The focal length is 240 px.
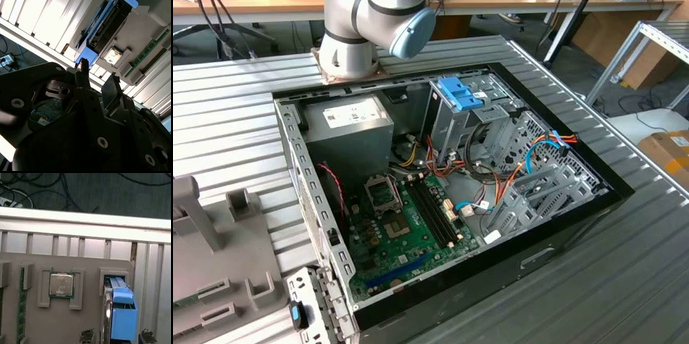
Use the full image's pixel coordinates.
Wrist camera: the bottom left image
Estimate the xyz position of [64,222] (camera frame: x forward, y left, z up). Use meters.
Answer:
(0.361, 0.033, 0.055)

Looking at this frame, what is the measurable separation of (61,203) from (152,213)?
1.505ft

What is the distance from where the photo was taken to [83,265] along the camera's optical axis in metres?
0.351

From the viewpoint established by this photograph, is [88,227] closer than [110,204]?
Yes

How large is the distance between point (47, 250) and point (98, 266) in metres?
0.081

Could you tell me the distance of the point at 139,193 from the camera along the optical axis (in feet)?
3.798

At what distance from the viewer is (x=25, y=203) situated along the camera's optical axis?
120.9 cm

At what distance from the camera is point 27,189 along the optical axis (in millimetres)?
1206

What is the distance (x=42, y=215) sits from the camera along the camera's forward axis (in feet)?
1.185

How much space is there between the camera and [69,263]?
35.2cm

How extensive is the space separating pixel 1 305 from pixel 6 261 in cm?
6.7

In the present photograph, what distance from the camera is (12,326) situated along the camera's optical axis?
0.363 m

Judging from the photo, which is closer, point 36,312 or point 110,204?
point 36,312

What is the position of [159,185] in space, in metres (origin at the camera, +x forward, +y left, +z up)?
(1.149, -0.367, 0.361)

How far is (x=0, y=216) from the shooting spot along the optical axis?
36.7 centimetres

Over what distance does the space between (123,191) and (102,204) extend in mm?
122
